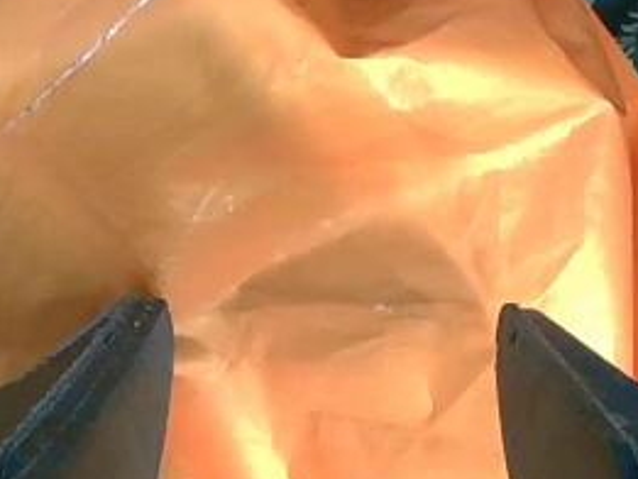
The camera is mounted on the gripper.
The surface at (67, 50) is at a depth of 12.6 cm.
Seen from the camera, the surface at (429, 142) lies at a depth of 14.3 cm.
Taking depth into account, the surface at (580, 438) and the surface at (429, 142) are 5.9 cm apart.
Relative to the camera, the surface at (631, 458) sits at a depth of 8.3 cm.
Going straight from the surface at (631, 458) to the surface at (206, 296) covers 7.3 cm.
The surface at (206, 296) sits 14.1 cm from the camera.
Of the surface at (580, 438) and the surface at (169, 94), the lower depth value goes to the surface at (580, 438).
